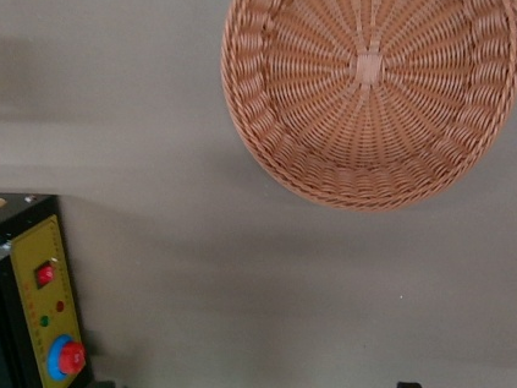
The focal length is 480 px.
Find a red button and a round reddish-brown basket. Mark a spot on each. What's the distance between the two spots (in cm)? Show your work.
Red button: pixel (73, 353), depth ≈ 62.4 cm
Round reddish-brown basket: pixel (374, 53), depth ≈ 50.0 cm
Offset in the image plane ≈ 51.2 cm
Depth offset = 62.4 - 50.0 = 12.4 cm
Total distance = √(offset in the image plane² + depth offset²) = √(51.2² + 12.4²) = 52.7 cm
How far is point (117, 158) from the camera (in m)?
0.574
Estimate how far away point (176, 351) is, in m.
0.673
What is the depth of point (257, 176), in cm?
56.9
